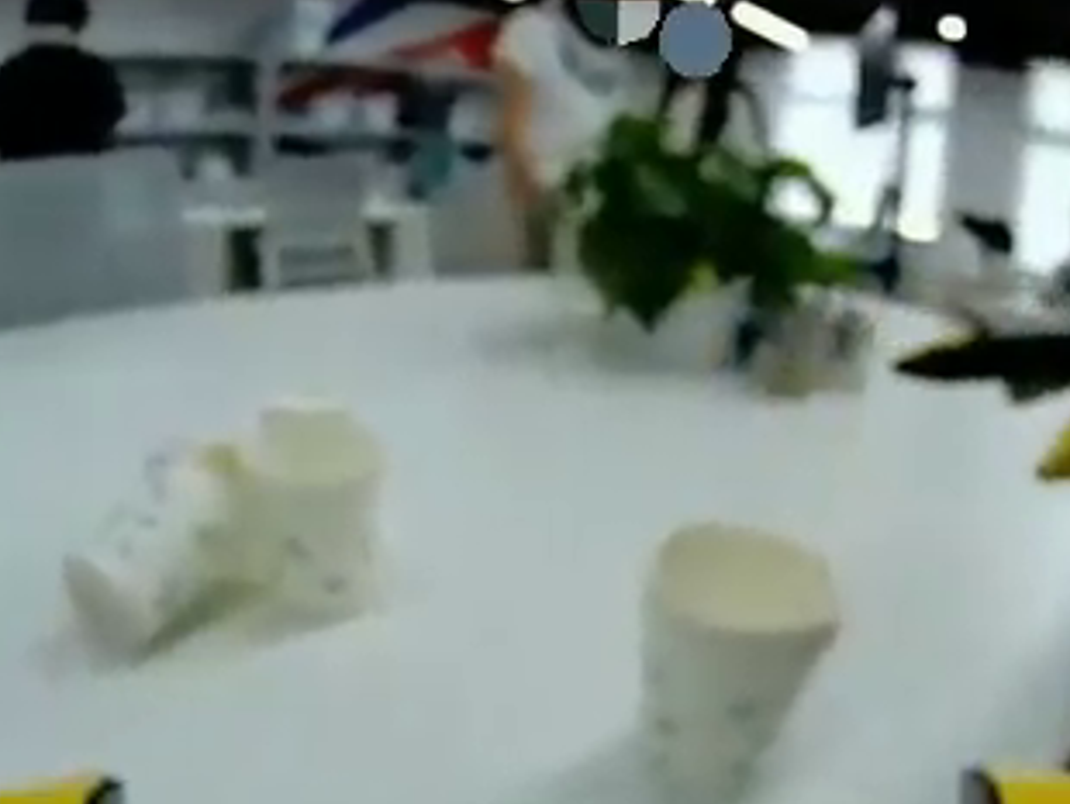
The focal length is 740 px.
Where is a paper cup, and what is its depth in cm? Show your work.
Location: (315, 460)
Opposite edges: (250, 510), (374, 510)
Size in the image = 374 − 250 = 124 px
Real size ≈ 6.0 cm
Distance = focal length × real size ÷ size in the image = 740 × 6.0 ÷ 124 = 35.8 cm
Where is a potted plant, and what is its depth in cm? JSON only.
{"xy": [685, 243], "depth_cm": 77.6}
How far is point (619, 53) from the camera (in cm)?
154.6
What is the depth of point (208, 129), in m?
4.404
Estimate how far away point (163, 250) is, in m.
1.044
